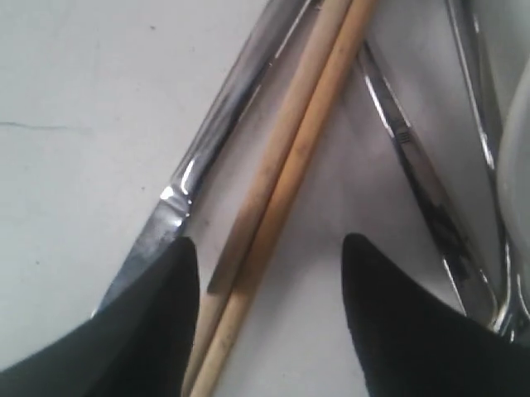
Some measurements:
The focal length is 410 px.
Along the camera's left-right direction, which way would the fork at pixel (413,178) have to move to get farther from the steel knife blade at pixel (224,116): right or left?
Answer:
right
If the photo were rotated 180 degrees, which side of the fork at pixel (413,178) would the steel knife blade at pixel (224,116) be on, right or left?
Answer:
right
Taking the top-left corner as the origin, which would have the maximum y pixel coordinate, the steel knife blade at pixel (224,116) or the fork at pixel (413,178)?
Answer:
the fork
